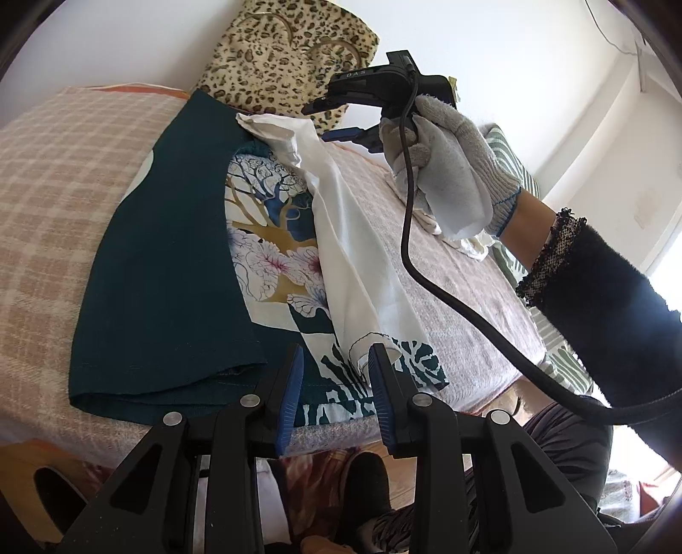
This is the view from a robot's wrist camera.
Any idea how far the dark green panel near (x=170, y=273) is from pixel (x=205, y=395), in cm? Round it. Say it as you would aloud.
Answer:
Eight centimetres.
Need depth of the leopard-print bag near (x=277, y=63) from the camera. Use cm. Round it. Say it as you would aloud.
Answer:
Forty-three centimetres.
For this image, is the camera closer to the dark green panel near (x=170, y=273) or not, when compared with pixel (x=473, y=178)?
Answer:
Yes.
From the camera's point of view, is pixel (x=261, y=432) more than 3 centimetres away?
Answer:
Yes.
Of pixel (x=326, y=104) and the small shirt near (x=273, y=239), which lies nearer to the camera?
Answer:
The small shirt near (x=273, y=239).
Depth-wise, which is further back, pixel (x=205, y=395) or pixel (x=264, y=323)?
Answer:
Pixel (x=264, y=323).
